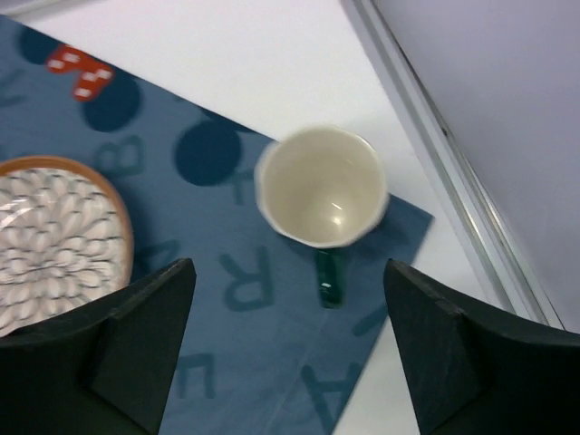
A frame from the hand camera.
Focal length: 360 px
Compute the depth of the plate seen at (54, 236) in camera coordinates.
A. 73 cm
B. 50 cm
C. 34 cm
C
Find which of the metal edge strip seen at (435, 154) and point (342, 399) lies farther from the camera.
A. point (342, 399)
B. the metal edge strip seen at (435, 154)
B
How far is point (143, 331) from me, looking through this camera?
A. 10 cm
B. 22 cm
A
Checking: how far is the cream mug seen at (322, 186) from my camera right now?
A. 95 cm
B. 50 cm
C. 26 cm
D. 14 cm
C
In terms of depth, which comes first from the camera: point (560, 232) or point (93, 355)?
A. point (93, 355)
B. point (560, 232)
A
